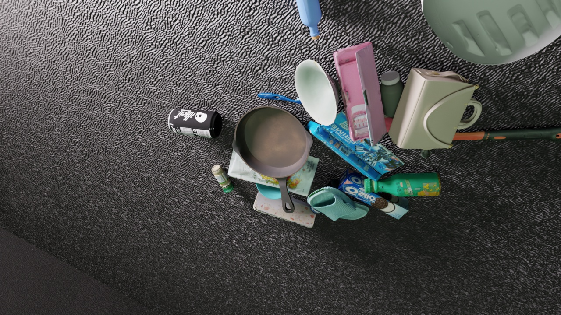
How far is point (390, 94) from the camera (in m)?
0.960
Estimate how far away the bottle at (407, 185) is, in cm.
117.5
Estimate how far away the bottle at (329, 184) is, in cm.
132.5
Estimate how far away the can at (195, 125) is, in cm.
121.5
